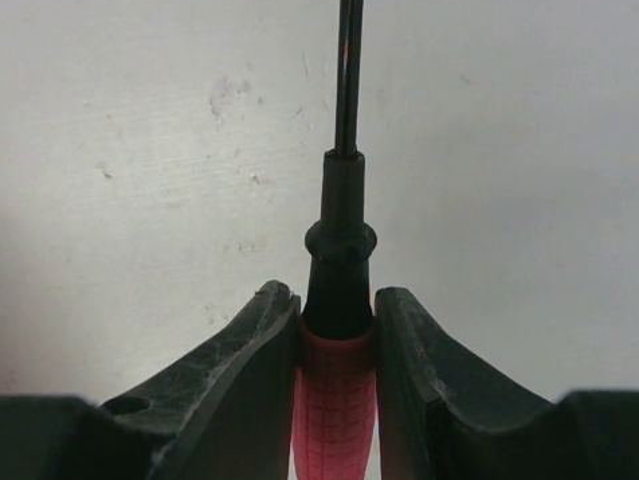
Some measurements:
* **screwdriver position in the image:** (333, 413)
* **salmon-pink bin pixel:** Salmon-pink bin not found.
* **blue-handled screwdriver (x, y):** Not in frame.
